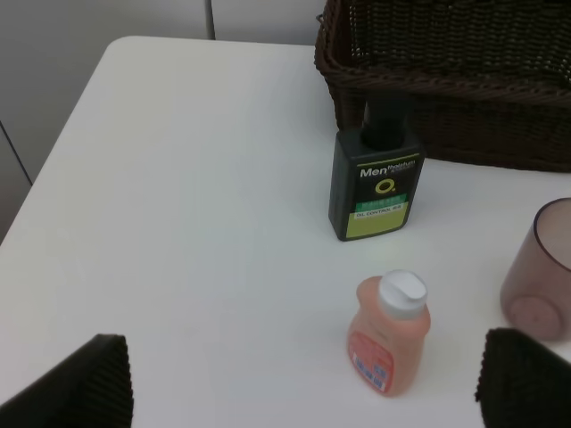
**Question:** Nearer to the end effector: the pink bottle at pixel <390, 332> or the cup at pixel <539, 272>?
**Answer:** pink bottle

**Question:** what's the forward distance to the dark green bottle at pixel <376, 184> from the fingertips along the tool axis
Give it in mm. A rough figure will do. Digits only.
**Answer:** 346

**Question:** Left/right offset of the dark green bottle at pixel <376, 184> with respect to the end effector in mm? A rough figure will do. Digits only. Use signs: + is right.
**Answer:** +74

